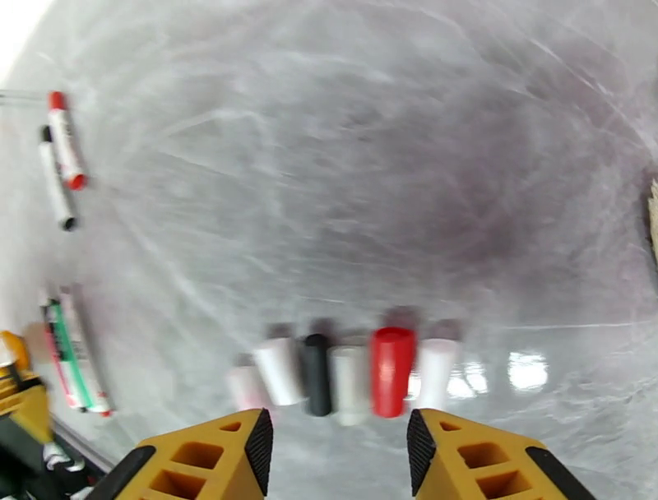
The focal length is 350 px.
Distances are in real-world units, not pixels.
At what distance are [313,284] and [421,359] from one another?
5.9 cm

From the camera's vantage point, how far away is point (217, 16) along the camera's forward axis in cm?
16.1

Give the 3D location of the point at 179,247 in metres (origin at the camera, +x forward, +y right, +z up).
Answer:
(0.187, -0.092, 0.002)

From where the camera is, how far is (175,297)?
0.194m

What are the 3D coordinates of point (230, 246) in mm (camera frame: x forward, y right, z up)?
(173, -55, 3)

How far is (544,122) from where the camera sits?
114mm

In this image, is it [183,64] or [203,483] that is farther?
[183,64]

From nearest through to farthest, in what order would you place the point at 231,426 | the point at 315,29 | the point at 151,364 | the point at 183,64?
the point at 231,426
the point at 315,29
the point at 183,64
the point at 151,364

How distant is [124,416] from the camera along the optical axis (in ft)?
0.816

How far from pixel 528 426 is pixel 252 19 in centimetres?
25.2

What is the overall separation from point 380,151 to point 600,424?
172mm

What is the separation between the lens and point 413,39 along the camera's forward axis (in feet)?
0.420

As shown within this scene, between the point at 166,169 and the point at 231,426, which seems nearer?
the point at 231,426

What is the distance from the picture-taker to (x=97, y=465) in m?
0.320

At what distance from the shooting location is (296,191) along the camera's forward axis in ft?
0.512

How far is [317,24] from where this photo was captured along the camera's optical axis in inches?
5.58

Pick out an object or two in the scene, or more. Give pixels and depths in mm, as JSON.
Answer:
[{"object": "shiny red cap", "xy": [391, 370], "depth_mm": 133}]

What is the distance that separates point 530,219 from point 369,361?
0.091 metres
